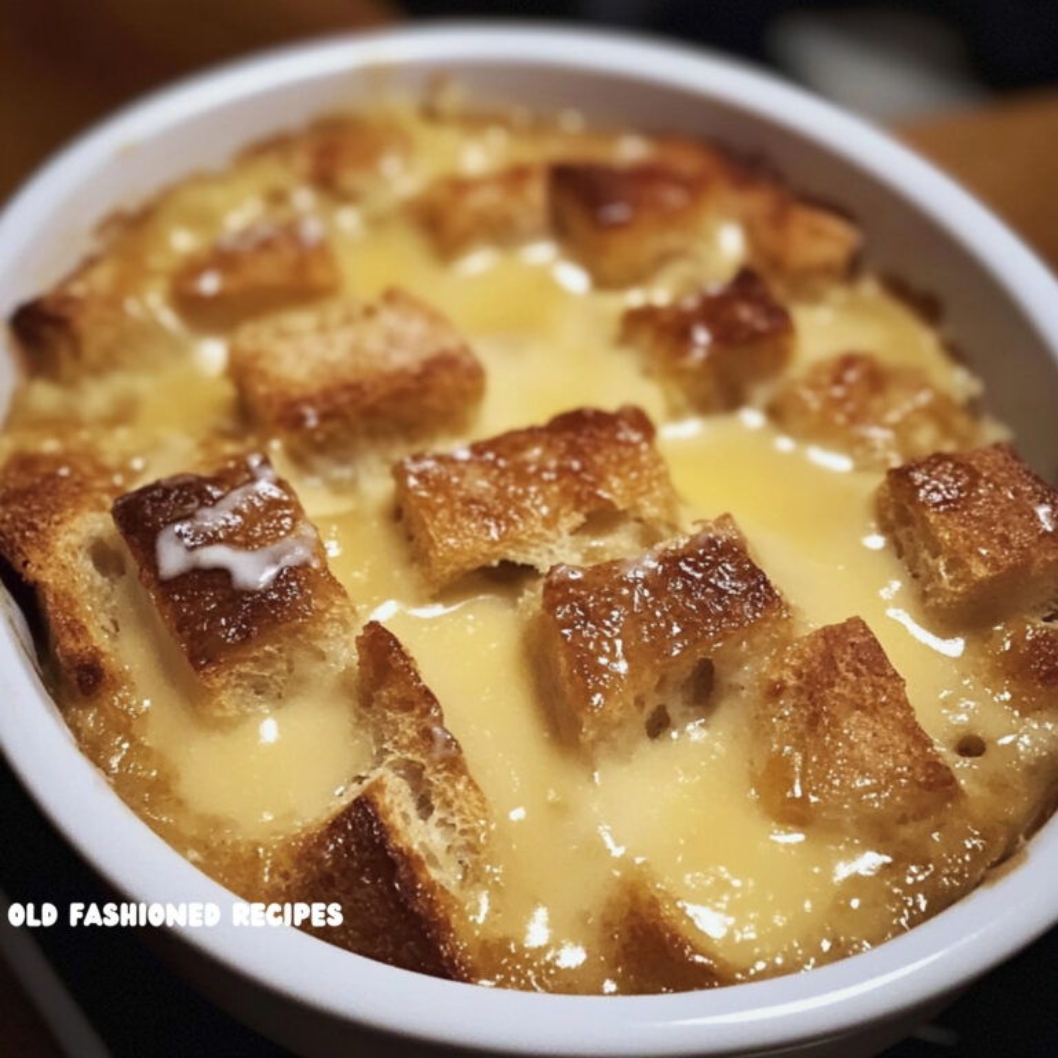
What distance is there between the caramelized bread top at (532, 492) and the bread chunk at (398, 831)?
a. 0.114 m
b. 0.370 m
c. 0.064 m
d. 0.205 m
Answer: c
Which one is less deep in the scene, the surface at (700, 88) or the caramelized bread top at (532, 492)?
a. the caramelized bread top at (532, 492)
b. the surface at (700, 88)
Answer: a
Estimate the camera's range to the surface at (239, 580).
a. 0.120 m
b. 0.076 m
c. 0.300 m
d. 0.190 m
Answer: c
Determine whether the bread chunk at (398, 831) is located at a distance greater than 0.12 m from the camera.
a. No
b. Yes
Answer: b
